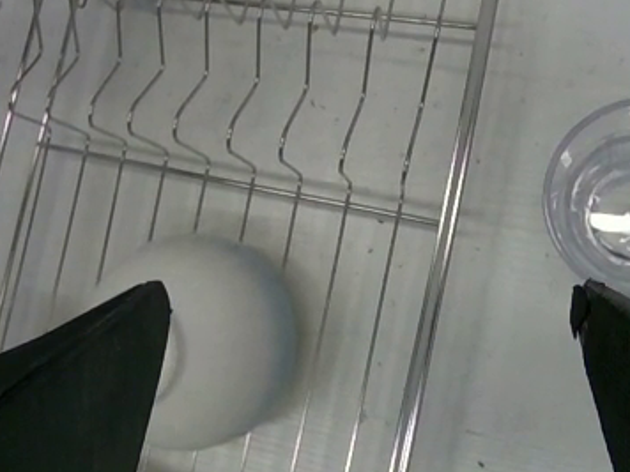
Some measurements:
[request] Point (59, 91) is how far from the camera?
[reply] 0.494 meters from the camera.
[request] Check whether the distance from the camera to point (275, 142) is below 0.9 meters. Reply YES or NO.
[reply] YES
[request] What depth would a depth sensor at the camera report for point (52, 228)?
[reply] About 0.486 meters from the camera.
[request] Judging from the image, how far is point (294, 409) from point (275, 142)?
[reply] About 0.159 meters apart.
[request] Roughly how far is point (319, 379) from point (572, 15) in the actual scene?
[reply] I'd say 0.250 meters.
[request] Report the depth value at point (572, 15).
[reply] Approximately 0.367 meters.
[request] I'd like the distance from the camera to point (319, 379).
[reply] Looks like 0.408 meters.
